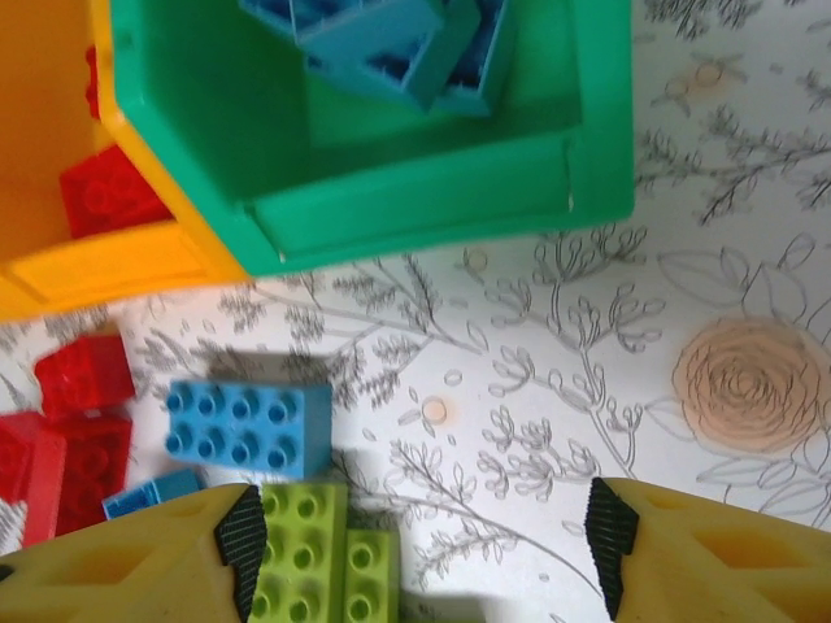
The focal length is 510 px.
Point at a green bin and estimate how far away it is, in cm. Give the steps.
Position in the image: (429, 208)
Opposite edges: (144, 138), (632, 138)
Size in pixels = 632 - 144 = 488 px
Physical size ~ 12.4 cm
Distance = focal length * physical size / size in pixels = 510 * 12.4 / 488 = 13.0 cm
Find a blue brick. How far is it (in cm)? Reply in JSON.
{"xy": [247, 426], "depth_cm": 18.6}
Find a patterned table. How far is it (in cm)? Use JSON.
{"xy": [727, 260], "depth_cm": 14.8}
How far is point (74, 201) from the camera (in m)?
0.21
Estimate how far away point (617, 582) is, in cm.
8.2
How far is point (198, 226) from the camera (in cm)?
15.8
